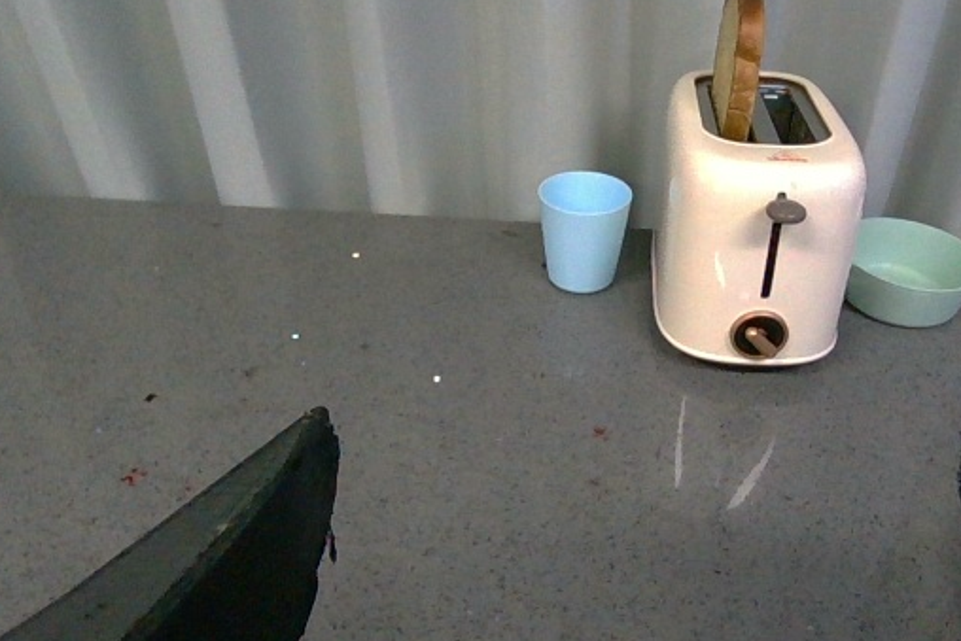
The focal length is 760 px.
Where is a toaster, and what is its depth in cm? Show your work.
Location: (761, 210)
Opposite edges: (664, 208), (856, 230)
Apparent span = sqrt((856 - 664)^2 + (230 - 208)^2) = 193 px
True span ≈ 12.9 cm
Distance from the camera = focal length * true span / apparent span = 760 * 12.9 / 193 = 50.8 cm
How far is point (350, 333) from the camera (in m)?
0.583
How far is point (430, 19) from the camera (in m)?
0.669
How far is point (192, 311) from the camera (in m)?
0.603
